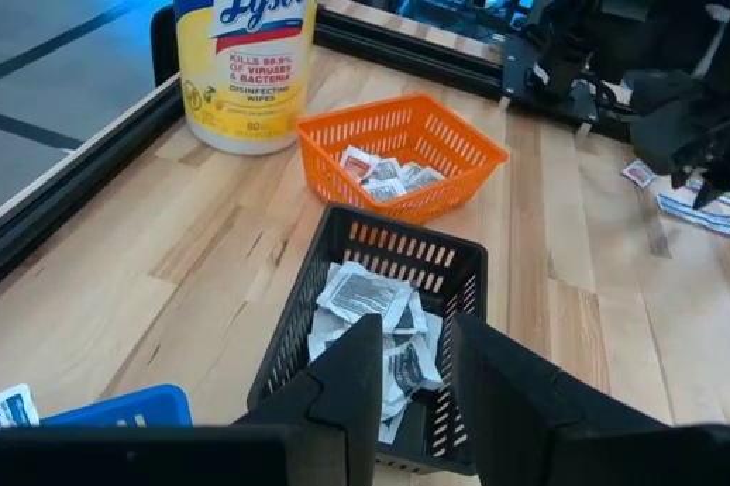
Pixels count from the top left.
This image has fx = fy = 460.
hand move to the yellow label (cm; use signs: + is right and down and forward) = [-11.0, -9.4, 27.5]
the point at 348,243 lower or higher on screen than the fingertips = higher
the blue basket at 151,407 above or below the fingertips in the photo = below
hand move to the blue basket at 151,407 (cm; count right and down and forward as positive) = [-10.8, 7.2, 6.4]
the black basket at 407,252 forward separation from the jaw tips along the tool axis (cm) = 21.2
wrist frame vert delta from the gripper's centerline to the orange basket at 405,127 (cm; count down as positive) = -2.2
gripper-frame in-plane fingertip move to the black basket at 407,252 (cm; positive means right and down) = [1.1, 5.3]
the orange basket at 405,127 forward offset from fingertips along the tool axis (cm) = 37.2
